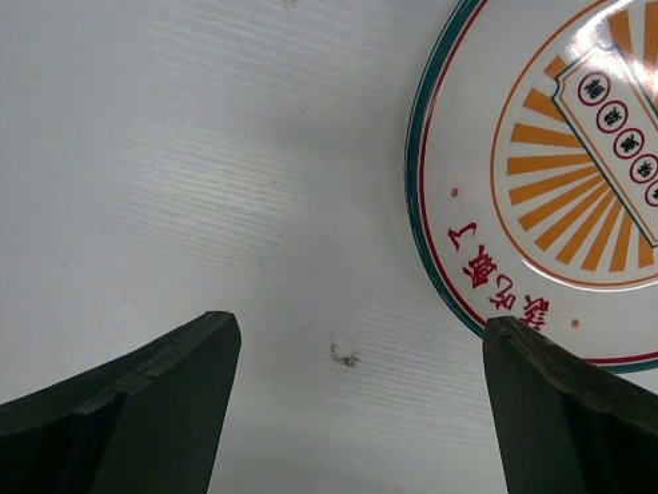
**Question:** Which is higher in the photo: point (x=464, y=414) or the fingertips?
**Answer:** the fingertips

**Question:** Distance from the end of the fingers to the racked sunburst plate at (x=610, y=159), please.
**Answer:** 5.1in

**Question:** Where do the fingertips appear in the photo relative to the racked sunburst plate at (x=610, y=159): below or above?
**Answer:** below

